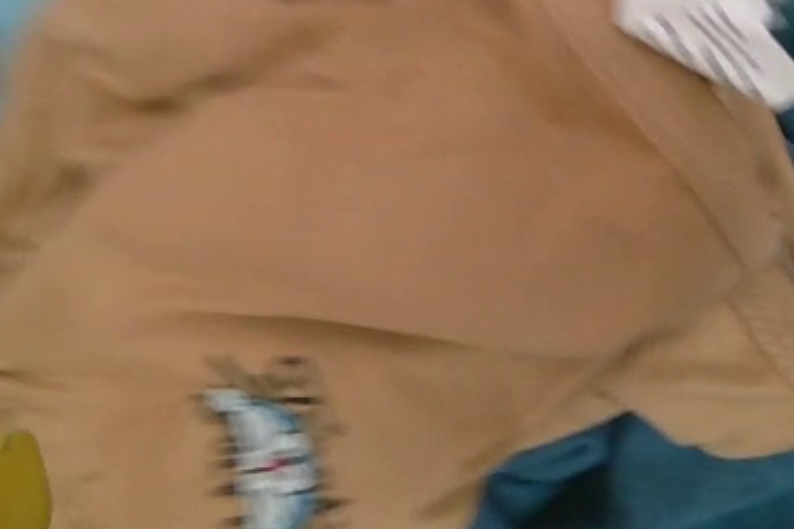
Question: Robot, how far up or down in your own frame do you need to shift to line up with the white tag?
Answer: Up 3.1 cm.

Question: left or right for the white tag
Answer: Right.

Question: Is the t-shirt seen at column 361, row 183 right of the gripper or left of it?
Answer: Left.

